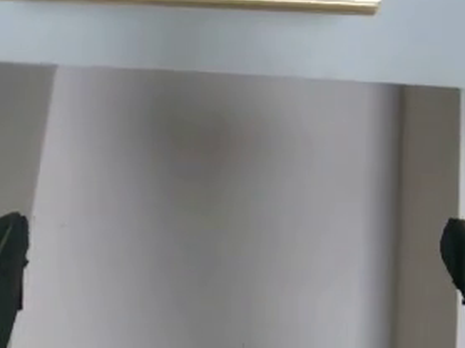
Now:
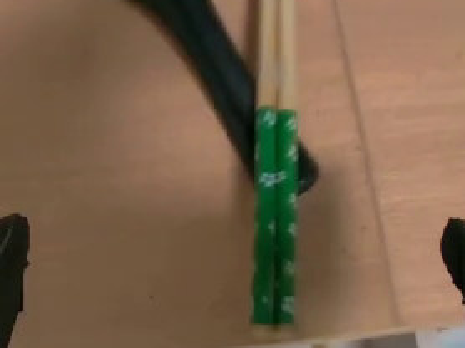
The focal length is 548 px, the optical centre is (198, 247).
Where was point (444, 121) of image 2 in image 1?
out of view
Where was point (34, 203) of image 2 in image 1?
out of view
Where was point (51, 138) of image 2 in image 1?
out of view
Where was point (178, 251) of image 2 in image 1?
out of view
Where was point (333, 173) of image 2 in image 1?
out of view
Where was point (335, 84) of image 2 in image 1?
out of view
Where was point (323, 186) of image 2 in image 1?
out of view
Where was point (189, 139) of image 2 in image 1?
out of view
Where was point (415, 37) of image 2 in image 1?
out of view
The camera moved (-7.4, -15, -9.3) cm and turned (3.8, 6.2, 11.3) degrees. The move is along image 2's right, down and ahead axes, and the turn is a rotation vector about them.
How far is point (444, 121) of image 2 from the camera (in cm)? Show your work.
Same point in image 1: out of view, so can't triangulate
Estimated depth ≈ 21.6 cm
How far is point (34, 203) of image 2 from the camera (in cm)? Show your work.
Same point in image 1: out of view, so can't triangulate
Estimated depth ≈ 20.8 cm
